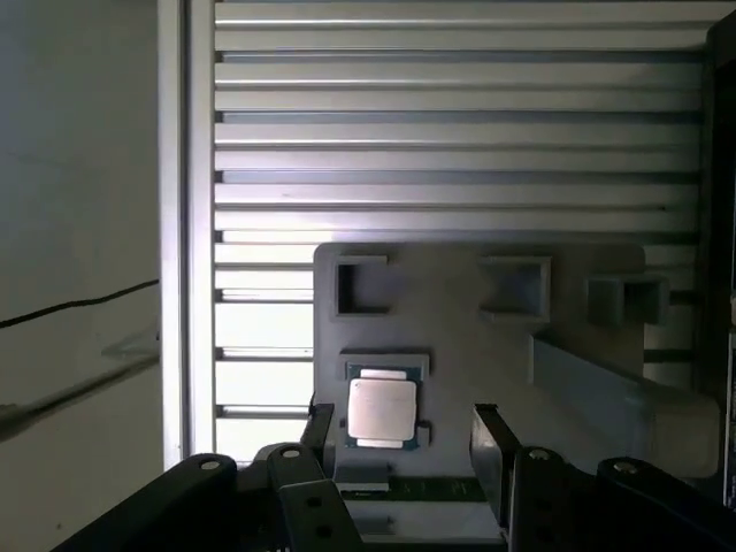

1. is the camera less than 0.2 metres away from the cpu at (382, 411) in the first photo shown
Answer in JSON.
{"result": false}
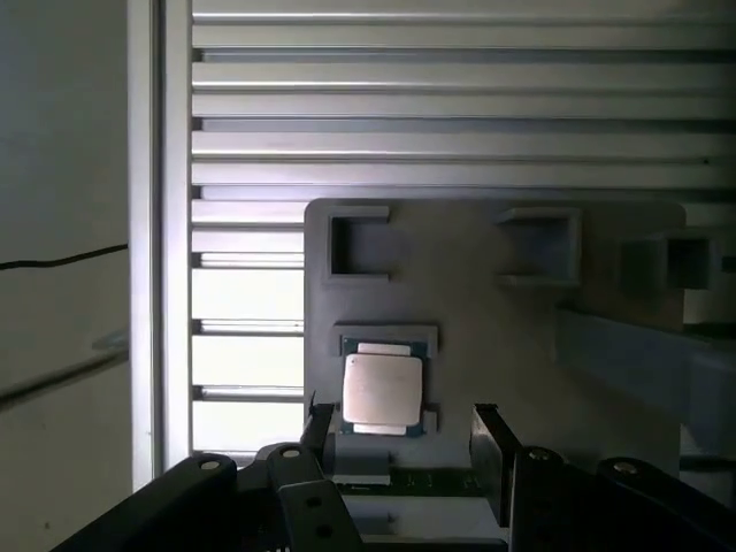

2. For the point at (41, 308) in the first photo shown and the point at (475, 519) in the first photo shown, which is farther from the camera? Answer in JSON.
{"result": "point at (41, 308) in the first photo shown"}
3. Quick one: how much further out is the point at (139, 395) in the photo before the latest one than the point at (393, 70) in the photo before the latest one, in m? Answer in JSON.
{"result_m": 0.847}
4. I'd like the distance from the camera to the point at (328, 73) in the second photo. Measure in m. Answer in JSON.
{"result_m": 0.263}
